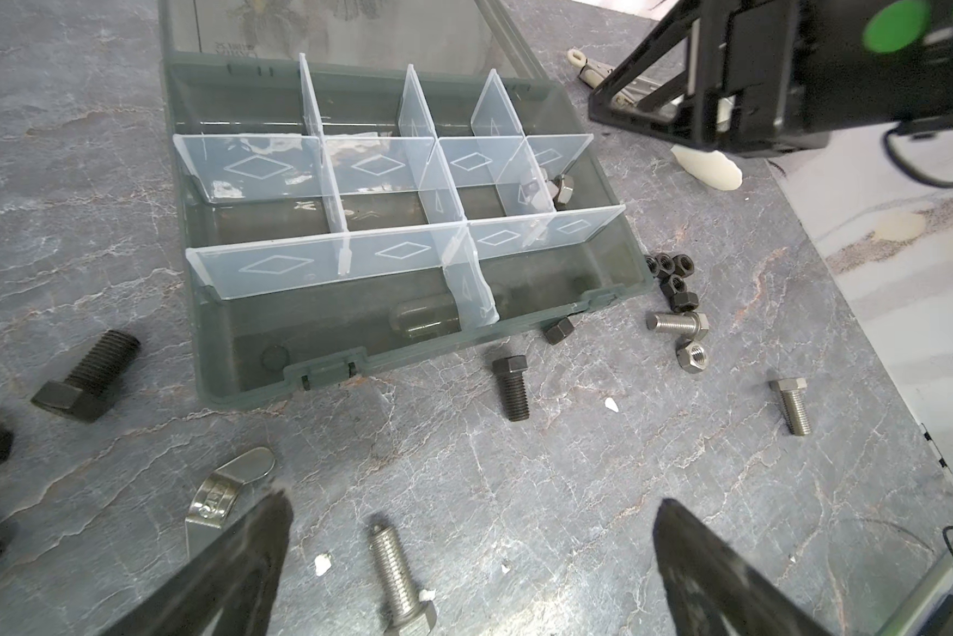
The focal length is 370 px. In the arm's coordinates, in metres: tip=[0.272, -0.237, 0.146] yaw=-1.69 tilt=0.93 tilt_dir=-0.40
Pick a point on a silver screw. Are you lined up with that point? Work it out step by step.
Silver screw: at (397, 571)
Going straight down, the gripper lands at: (383, 495)
Error right in the image ≈ 0.009 m
Error up in the image ≈ -0.033 m
Image right, in the arm's axes = (cos(yaw), sin(yaw)) = (cos(-1.69), sin(-1.69)) = (-0.119, -0.993)
Image up, in the arm's axes = (-sin(yaw), cos(yaw)) = (0.993, -0.119)
Move = error right × image right + error up × image up = 0.009 × (-0.119, -0.993) + (-0.033) × (0.993, -0.119) = (-0.034, -0.005) m
Goal = tip + move = (0.272, -0.237) + (-0.034, -0.005) = (0.238, -0.242) m
Length of the move = √((-0.034)² + (-0.005)²) = 0.034 m
Lined up (within 0.02 m)? 0.034 ≥ 0.02, so no
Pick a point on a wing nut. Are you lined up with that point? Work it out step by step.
Wing nut: at (220, 495)
Going straight down, the gripper lands at: (383, 495)
Error right in the image ≈ -0.080 m
Error up in the image ≈ 0.003 m
Image right, in the arm's axes = (cos(yaw), sin(yaw)) = (cos(-1.69), sin(-1.69)) = (-0.119, -0.993)
Image up, in the arm's axes = (-sin(yaw), cos(yaw)) = (0.993, -0.119)
Move = error right × image right + error up × image up = -0.080 × (-0.119, -0.993) + 0.003 × (0.993, -0.119) = (0.012, 0.079) m
Goal = tip + move = (0.272, -0.237) + (0.012, 0.079) = (0.284, -0.158) m
Length of the move = √(0.012² + 0.079²) = 0.080 m
Lined up (within 0.02 m)? 0.080 ≥ 0.02, so no
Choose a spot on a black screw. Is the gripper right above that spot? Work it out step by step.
Black screw: at (87, 375)
Going straight down, the gripper lands at: (383, 495)
Error right in the image ≈ -0.145 m
Error up in the image ≈ 0.051 m
Image right, in the arm's axes = (cos(yaw), sin(yaw)) = (cos(-1.69), sin(-1.69)) = (-0.119, -0.993)
Image up, in the arm's axes = (-sin(yaw), cos(yaw)) = (0.993, -0.119)
Move = error right × image right + error up × image up = -0.145 × (-0.119, -0.993) + 0.051 × (0.993, -0.119) = (0.068, 0.138) m
Goal = tip + move = (0.272, -0.237) + (0.068, 0.138) = (0.340, -0.099) m
Length of the move = √(0.068² + 0.138²) = 0.154 m
Lined up (within 0.02 m)? 0.154 ≥ 0.02, so no
